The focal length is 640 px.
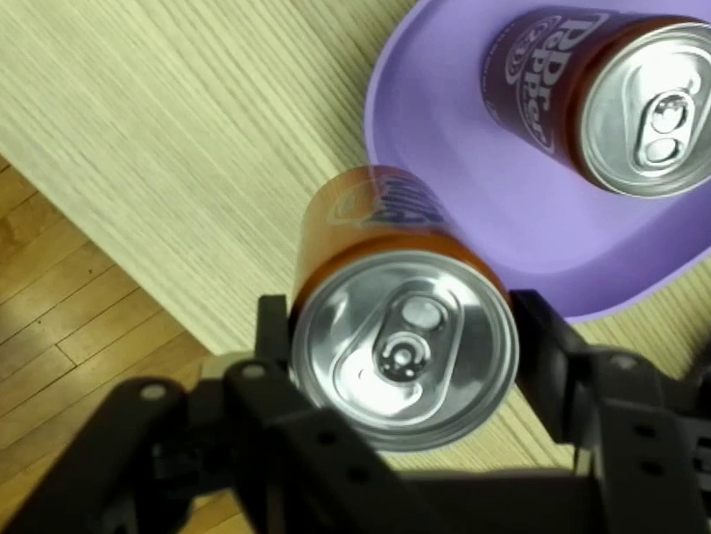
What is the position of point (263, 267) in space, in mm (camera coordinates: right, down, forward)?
(-48, 0, 330)

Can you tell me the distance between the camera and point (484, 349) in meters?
0.16

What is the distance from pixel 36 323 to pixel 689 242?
3.548ft

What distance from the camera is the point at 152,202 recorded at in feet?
1.01

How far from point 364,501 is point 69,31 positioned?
0.27 m

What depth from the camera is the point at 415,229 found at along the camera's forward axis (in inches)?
6.43

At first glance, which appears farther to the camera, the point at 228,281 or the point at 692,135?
the point at 228,281

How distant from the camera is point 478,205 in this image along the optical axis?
1.080 feet

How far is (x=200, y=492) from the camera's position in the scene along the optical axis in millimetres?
118

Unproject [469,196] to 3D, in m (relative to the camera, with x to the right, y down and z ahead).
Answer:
(0.056, -0.035, 0.327)

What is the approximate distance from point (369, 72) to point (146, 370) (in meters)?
1.01

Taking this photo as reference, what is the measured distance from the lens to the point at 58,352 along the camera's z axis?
3.746 ft

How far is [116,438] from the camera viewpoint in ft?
0.33

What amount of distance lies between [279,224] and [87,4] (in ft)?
0.43

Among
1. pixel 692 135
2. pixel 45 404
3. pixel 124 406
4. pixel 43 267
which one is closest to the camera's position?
pixel 124 406

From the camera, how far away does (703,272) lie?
36.1 cm

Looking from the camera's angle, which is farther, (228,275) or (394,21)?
(228,275)
